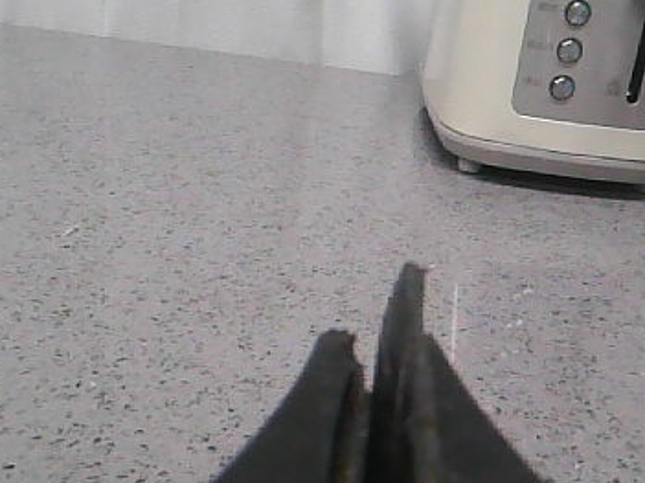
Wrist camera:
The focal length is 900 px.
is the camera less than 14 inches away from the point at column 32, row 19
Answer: no
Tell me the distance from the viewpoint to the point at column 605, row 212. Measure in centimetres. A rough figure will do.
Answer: 49 centimetres
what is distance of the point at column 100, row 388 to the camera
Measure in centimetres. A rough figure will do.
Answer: 29 centimetres
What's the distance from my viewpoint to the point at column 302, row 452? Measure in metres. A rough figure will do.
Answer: 0.08 metres
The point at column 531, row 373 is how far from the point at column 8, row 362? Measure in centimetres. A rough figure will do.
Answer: 18 centimetres
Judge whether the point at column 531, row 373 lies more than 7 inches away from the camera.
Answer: yes
